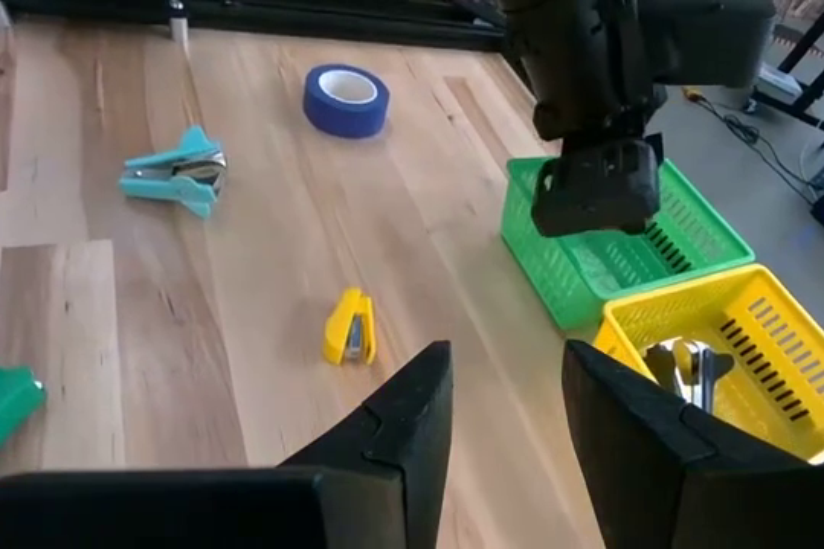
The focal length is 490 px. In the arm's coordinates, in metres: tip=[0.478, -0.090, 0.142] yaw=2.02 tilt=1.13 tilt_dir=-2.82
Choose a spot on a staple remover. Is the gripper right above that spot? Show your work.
Staple remover: at (180, 174)
Going straight down, the gripper lands at: (403, 540)
Offset right in the image ~ -0.149 m
Offset up in the image ~ 0.172 m
Image right, in the arm's axes = (cos(yaw), sin(yaw)) = (cos(2.02), sin(2.02)) = (-0.434, 0.901)
Image up, in the arm's axes = (-sin(yaw), cos(yaw)) = (-0.901, -0.434)
Move = offset right * image right + offset up * image up = -0.149 * (-0.434, 0.901) + 0.172 * (-0.901, -0.434) = (-0.090, -0.209) m
New position = tip + move = (0.478, -0.090) + (-0.090, -0.209) = (0.388, -0.299) m
Distance to move = sqrt((-0.090)**2 + (-0.209)**2) = 0.228 m
Lined up (within 0.02 m)? 0.228 >= 0.02, so no
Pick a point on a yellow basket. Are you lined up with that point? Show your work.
Yellow basket: at (795, 395)
Going straight down, the gripper lands at: (403, 540)
Offset right in the image ~ 0.246 m
Offset up in the image ~ 0.098 m
Image right, in the arm's axes = (cos(yaw), sin(yaw)) = (cos(2.02), sin(2.02)) = (-0.434, 0.901)
Image up, in the arm's axes = (-sin(yaw), cos(yaw)) = (-0.901, -0.434)
Move = offset right * image right + offset up * image up = 0.246 * (-0.434, 0.901) + 0.098 * (-0.901, -0.434) = (-0.195, 0.179) m
New position = tip + move = (0.478, -0.090) + (-0.195, 0.179) = (0.283, 0.089) m
Distance to move = sqrt((-0.195)**2 + 0.179**2) = 0.265 m
Lined up (within 0.02 m)? 0.265 >= 0.02, so no
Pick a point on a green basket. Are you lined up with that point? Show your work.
Green basket: at (676, 250)
Going straight down, the gripper lands at: (403, 540)
Offset right in the image ~ 0.192 m
Offset up in the image ~ 0.213 m
Image right, in the arm's axes = (cos(yaw), sin(yaw)) = (cos(2.02), sin(2.02)) = (-0.434, 0.901)
Image up, in the arm's axes = (-sin(yaw), cos(yaw)) = (-0.901, -0.434)
Move = offset right * image right + offset up * image up = 0.192 * (-0.434, 0.901) + 0.213 * (-0.901, -0.434) = (-0.275, 0.081) m
New position = tip + move = (0.478, -0.090) + (-0.275, 0.081) = (0.203, -0.009) m
Distance to move = sqrt((-0.275)**2 + 0.081**2) = 0.287 m
Lined up (within 0.02 m)? 0.287 >= 0.02, so no
